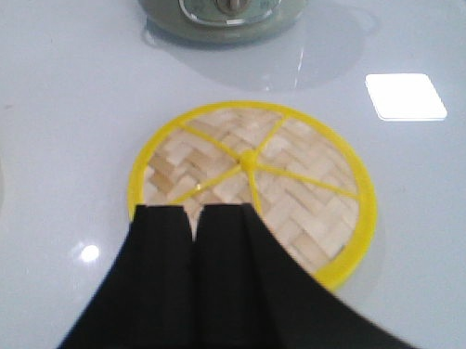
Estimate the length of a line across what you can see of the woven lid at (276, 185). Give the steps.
Physical size ≈ 21.5 cm
Endpoints: (151, 139), (374, 222)
Apparent size = sqrt((374 - 151)^2 + (222 - 139)^2) = 238 px
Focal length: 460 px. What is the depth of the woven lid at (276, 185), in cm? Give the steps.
Distance from the camera = focal length * physical size / apparent size = 460 * 21.5 / 238 = 41.6 cm
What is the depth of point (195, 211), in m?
0.377
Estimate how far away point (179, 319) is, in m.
0.078
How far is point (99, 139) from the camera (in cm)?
49.0
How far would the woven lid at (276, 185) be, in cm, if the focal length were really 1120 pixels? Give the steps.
Distance from the camera = focal length * physical size / apparent size = 1120 * 21.5 / 238 = 101.2 cm
